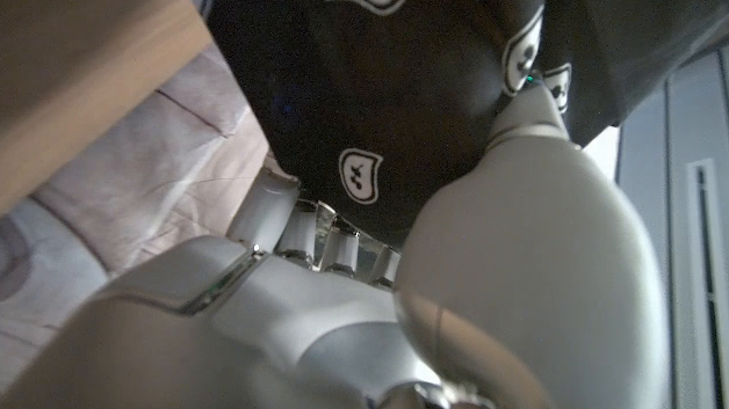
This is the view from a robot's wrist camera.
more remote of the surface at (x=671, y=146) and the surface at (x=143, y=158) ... the surface at (x=671, y=146)
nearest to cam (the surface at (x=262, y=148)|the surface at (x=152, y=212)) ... the surface at (x=152, y=212)
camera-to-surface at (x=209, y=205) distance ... 0.33 meters
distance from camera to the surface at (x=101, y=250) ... 0.29 meters
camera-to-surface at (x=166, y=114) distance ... 0.33 meters
